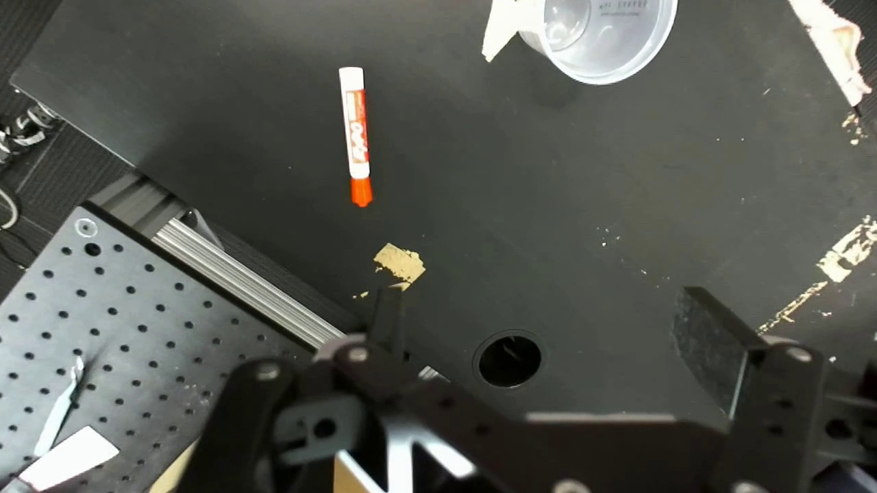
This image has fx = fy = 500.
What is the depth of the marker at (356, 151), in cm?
44.6
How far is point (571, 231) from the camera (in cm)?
53.0
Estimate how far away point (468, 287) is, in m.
0.540
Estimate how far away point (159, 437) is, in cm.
44.9
